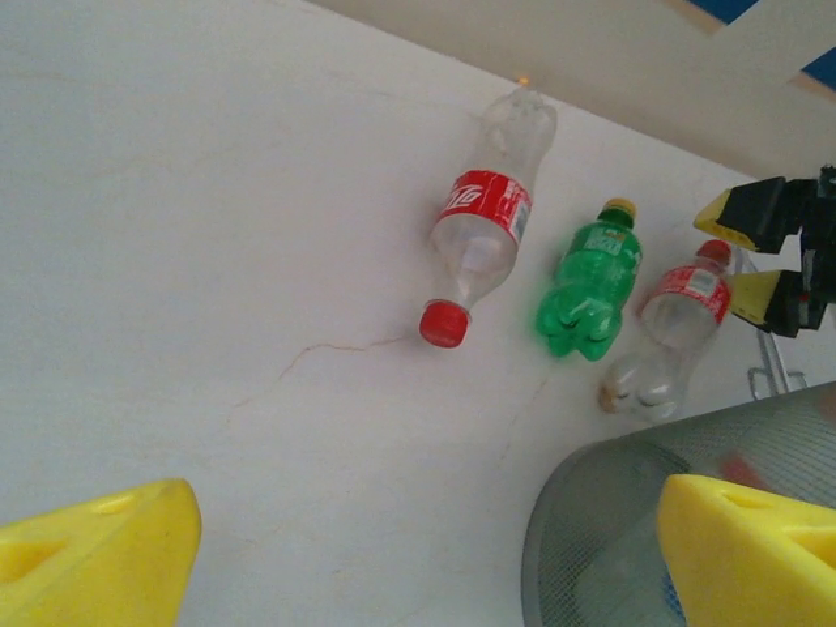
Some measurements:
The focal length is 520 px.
Should an alarm that triggers when the yellow cap at pixel (621, 205) is left of the gripper in the camera view stay silent?
=> yes
Is less or more of the yellow cap at pixel (621, 205) found on the photo's right half than on its left half?
=> more
